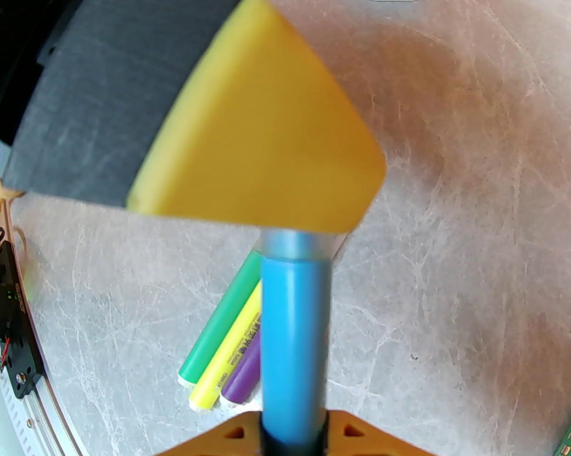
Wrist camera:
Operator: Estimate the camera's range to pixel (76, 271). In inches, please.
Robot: About 11.6 in
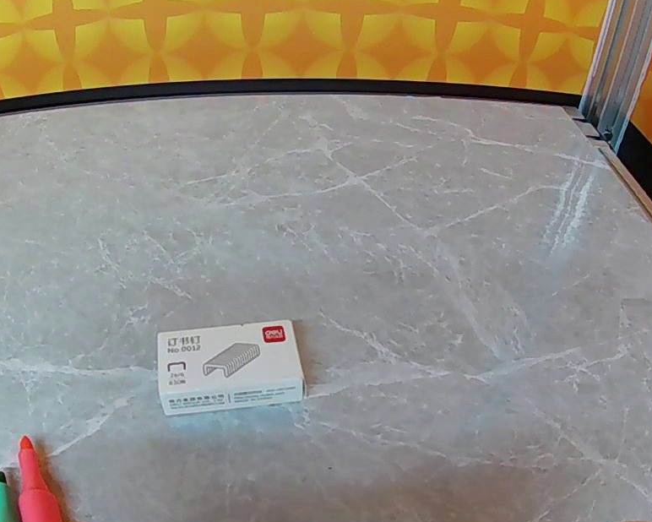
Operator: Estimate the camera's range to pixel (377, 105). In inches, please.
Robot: About 15.9 in
